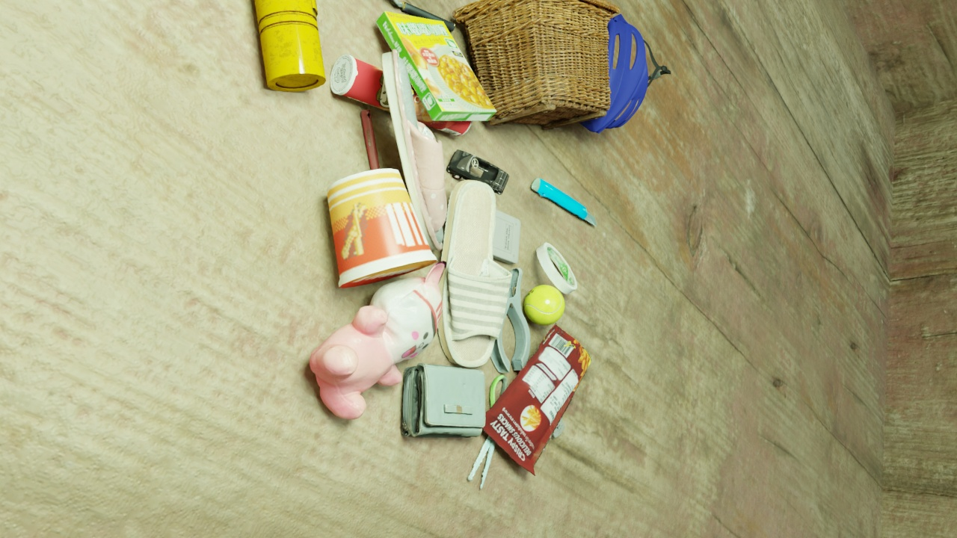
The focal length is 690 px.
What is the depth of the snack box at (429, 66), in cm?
97.2
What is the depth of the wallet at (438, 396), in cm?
94.6
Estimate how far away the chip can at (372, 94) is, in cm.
95.2
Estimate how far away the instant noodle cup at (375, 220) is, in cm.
85.4
